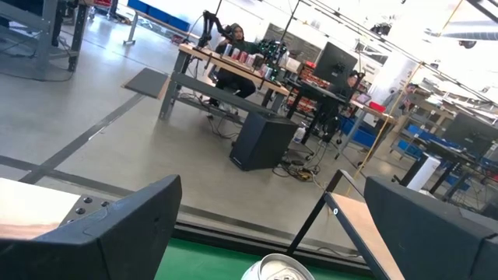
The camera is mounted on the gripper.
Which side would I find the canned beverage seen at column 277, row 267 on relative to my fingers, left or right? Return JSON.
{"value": "right"}
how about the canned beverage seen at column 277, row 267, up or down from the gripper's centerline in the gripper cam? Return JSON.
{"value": "down"}
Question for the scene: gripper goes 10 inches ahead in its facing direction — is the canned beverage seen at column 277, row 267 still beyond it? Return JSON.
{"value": false}
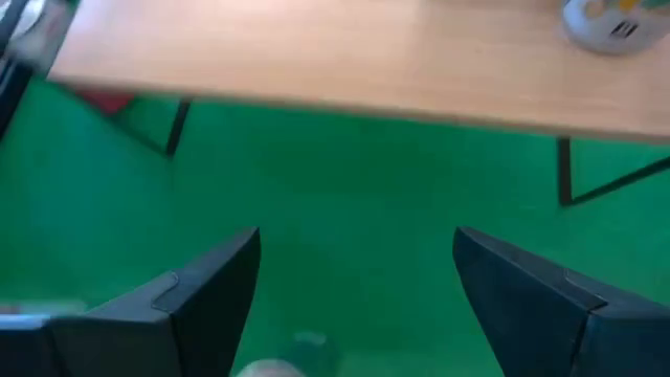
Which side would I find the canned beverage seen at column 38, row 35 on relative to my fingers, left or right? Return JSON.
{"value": "left"}
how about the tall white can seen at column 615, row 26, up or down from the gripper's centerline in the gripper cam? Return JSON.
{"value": "up"}
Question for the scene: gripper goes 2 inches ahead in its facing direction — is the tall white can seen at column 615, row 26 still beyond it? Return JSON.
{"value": true}
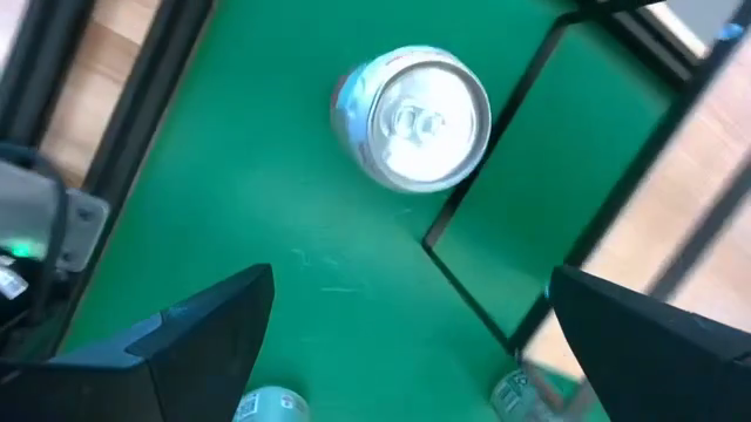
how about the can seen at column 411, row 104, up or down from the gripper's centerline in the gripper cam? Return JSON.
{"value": "up"}
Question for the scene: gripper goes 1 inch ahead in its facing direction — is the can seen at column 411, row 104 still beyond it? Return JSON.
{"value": true}
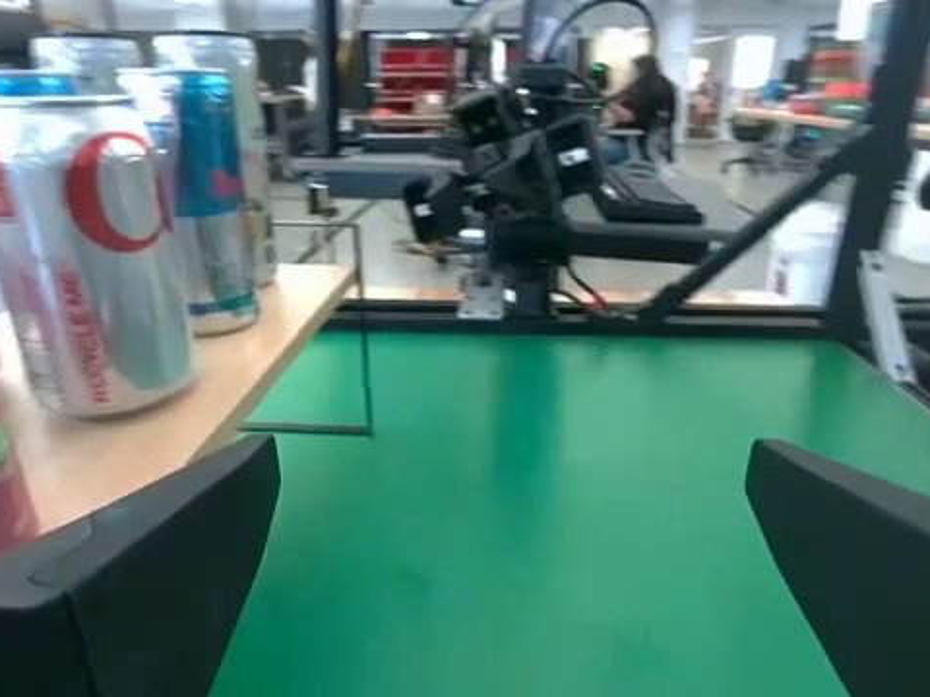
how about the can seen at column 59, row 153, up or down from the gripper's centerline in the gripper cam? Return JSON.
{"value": "up"}
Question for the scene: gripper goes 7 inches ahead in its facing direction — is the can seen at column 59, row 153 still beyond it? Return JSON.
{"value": false}
